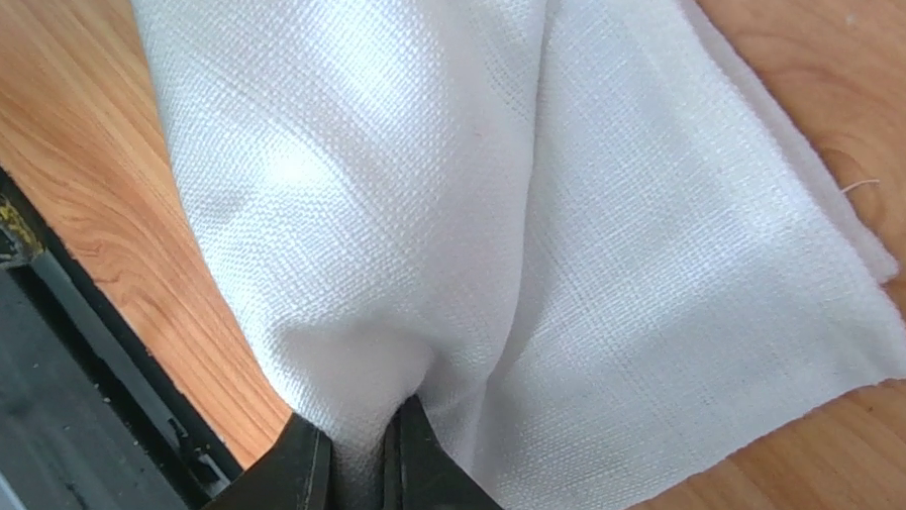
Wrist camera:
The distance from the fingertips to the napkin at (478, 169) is 6.4cm.
